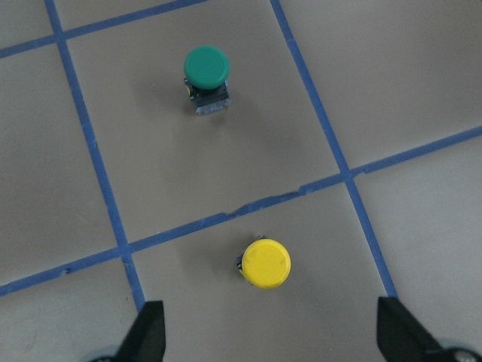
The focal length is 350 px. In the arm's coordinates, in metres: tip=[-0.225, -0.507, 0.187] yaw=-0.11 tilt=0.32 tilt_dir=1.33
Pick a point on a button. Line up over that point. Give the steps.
Button: at (266, 262)
Where the gripper would land: (247, 283)
Gap right in the image ≈ 0.011 m
Gap up in the image ≈ 0.020 m
Image right, in the arm's axes = (cos(yaw), sin(yaw)) = (cos(-0.11), sin(-0.11)) = (0.994, -0.110)
Image up, in the arm's axes = (-sin(yaw), cos(yaw)) = (0.110, 0.994)
Move = gap right · image right + gap up · image up = 0.011 · (0.994, -0.110) + 0.020 · (0.110, 0.994) = (0.013, 0.019) m
Target = tip + move = (-0.225, -0.507) + (0.013, 0.019) = (-0.212, -0.488) m
Length of the move = √(0.013² + 0.019²) = 0.023 m
Lined up before the move (within 0.02 m)? 0.023 ≥ 0.02, so no
